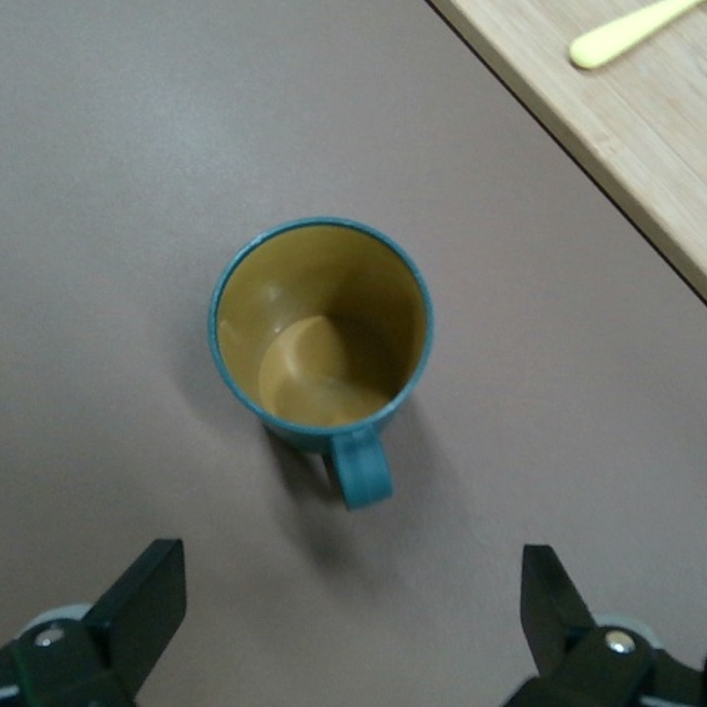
Would the cup remain out ahead of the end effector after it moves 30 cm forward? Write 1 for yes and 0 for no.

0

What's the lateral misalignment of the cup relative to the jaws (cm)?

For the cup: 2.6 cm to the left.

Going by the picture from the wrist, should the gripper shift up or shift down to point at the cup?

Go up.

